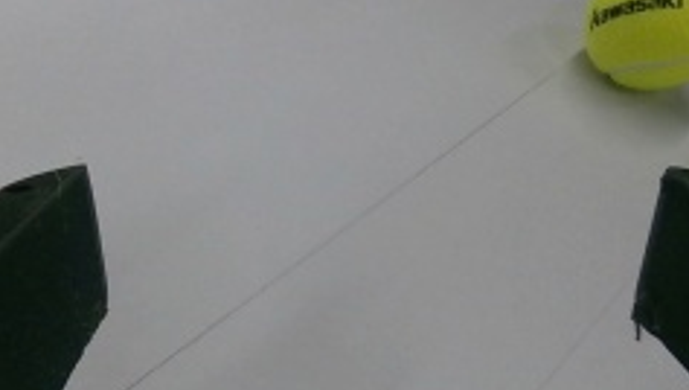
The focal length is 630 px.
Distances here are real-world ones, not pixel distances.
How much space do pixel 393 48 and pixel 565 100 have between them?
0.295 ft

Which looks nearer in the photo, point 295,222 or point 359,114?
point 295,222

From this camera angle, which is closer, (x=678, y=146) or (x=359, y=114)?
(x=359, y=114)

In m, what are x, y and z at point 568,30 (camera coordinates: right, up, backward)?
(0.126, 0.092, -0.367)

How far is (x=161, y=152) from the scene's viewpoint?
0.834ft

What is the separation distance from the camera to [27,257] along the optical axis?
77 millimetres

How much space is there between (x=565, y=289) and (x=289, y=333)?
109 millimetres

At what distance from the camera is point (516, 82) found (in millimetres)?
326

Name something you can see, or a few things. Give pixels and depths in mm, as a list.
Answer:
- tennis ball [664, 16]: 292 mm

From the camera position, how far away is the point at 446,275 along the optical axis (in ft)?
0.777

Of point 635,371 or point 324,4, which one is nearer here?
point 635,371

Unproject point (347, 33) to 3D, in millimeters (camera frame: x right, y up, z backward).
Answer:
(1, 81, -330)

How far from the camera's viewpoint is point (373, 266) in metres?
0.234

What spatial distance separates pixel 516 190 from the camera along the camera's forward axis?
0.274m

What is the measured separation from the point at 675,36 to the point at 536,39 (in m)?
0.078

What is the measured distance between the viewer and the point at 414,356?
0.211 metres

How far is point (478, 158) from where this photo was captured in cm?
28.4
